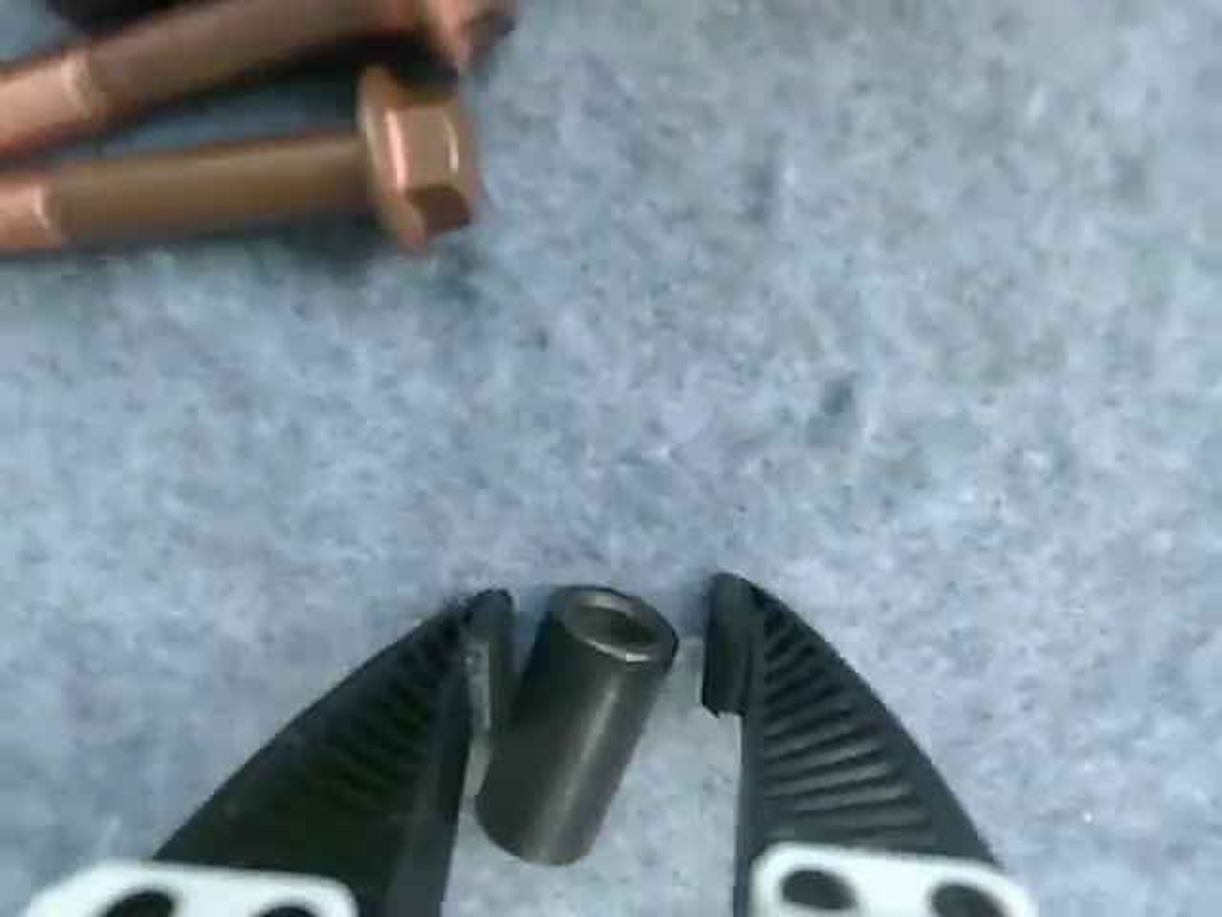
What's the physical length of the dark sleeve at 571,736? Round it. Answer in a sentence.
The longest measurement of the dark sleeve at 571,736 is around 4cm.
